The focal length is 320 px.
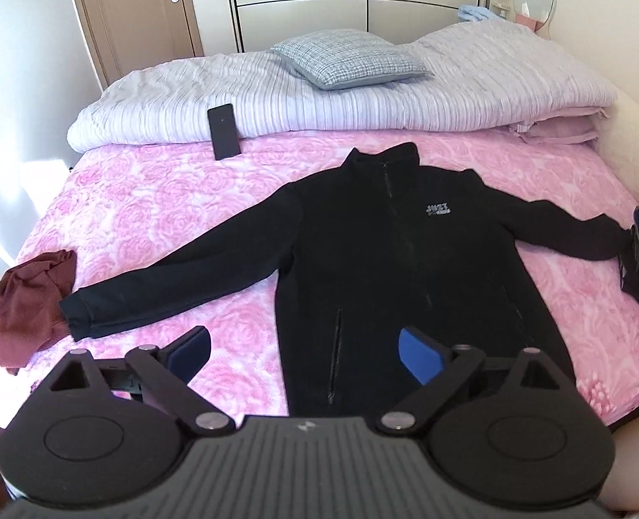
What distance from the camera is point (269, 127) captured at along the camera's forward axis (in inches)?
32.06

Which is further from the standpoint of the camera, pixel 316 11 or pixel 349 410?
pixel 316 11

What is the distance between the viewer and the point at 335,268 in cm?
55.1

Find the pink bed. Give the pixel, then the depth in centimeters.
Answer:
[163, 203], 70.0 centimeters

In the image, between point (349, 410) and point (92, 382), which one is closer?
point (92, 382)

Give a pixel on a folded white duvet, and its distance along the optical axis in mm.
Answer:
(354, 97), 793 mm

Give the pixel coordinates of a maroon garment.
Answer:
(31, 301)

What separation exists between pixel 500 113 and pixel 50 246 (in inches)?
53.19

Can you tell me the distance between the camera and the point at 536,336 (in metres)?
0.443

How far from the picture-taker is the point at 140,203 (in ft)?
2.301

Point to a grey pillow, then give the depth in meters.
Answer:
(350,63), 0.786 meters

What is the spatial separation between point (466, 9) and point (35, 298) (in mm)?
2518

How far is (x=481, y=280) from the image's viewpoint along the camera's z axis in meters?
0.523

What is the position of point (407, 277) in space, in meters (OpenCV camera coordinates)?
(0.154, 0.032, 0.535)

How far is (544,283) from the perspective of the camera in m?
0.521

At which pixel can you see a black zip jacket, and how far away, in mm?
(397, 254), 564 mm

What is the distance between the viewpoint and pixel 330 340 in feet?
1.559

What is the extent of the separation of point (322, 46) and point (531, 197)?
0.771 metres

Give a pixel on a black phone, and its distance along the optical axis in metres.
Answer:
(225, 131), 0.793 metres

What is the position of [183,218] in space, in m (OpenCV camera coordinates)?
(-0.312, -0.094, 0.668)

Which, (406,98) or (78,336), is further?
(406,98)

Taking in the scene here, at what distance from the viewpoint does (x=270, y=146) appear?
812 mm

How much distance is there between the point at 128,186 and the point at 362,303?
708 mm
